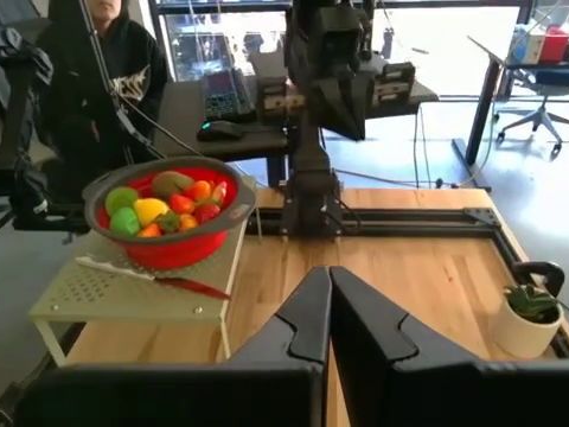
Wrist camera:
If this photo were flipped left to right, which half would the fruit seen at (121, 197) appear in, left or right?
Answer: right
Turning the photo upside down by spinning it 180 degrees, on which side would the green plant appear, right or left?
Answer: left
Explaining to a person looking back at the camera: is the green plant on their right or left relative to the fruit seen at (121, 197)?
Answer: left
